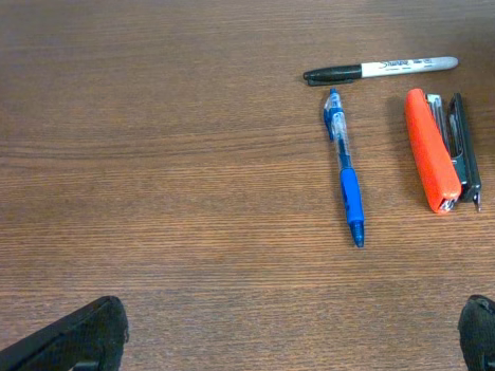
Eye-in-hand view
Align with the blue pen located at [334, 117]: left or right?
right

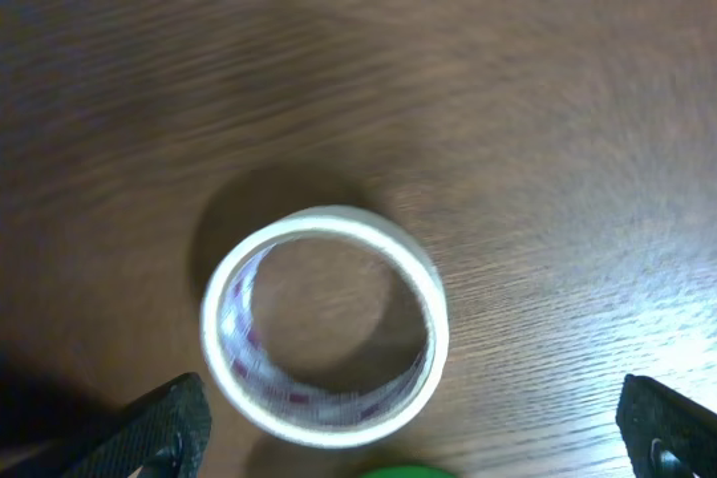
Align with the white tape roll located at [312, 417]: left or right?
left

